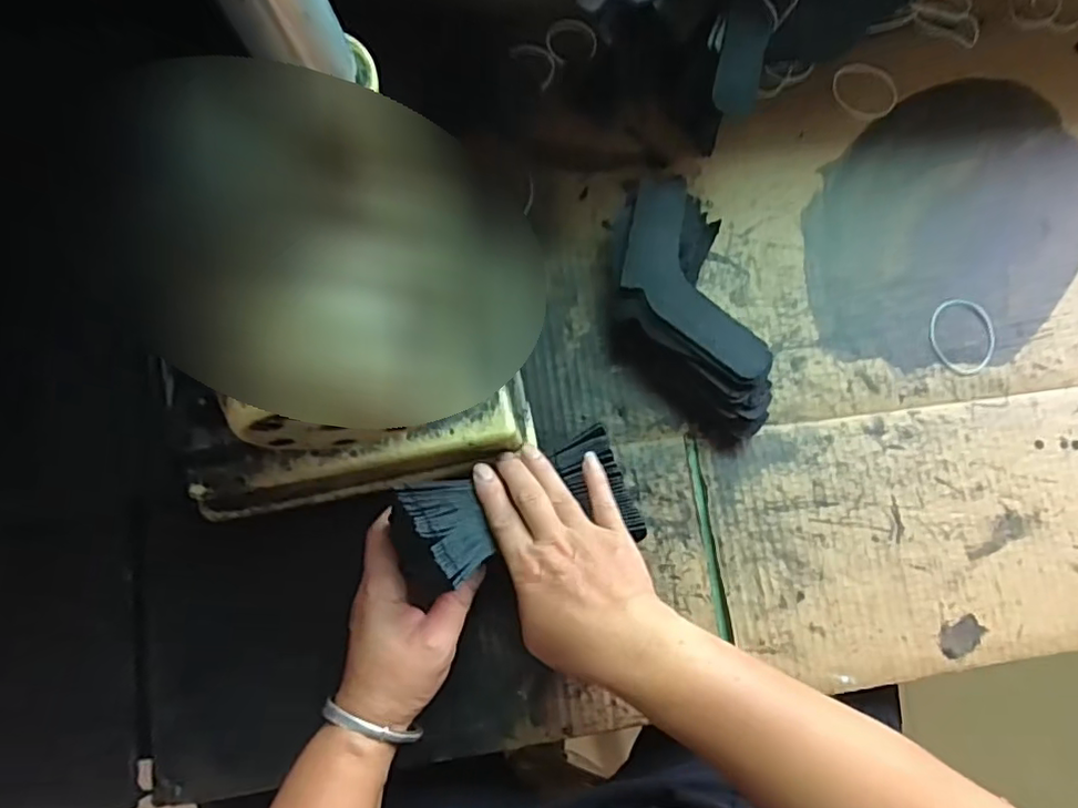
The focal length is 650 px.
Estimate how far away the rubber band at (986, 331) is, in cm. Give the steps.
Edges: (961, 298), (962, 377)
Actual size ≈ 6.2 cm
Apparent size = √((962 − 961)² + (377 − 298)²) = 79 px
Depth = focal length × actual size / apparent size = 650 × 6.2 / 79 = 51.0 cm
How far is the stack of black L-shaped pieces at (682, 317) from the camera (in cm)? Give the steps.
Edges: (634, 189), (745, 441)
Actual size ≈ 20.0 cm
Apparent size = √((745 − 634)² + (441 − 189)²) = 275 px
Depth = focal length × actual size / apparent size = 650 × 20.0 / 275 = 47.3 cm
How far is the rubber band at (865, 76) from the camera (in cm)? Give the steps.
Edges: (831, 92), (899, 92)
Actual size ≈ 5.7 cm
Apparent size = 899 − 831 = 68 px
Depth = focal length × actual size / apparent size = 650 × 5.7 / 68 = 54.5 cm
